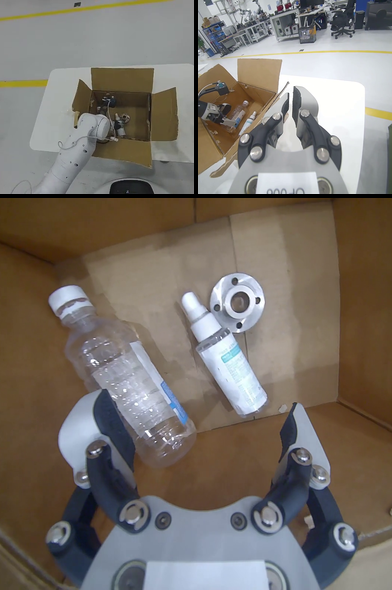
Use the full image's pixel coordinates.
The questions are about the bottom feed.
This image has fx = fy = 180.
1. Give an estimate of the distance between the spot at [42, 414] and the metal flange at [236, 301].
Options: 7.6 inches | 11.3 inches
7.6 inches
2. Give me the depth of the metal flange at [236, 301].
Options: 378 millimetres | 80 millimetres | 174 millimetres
174 millimetres
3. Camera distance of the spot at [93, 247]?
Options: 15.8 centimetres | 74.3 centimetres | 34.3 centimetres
15.8 centimetres
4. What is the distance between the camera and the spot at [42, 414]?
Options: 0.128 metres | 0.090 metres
0.128 metres
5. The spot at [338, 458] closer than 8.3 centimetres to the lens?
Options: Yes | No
No
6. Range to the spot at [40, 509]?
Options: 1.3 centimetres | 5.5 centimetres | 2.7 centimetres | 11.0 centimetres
11.0 centimetres
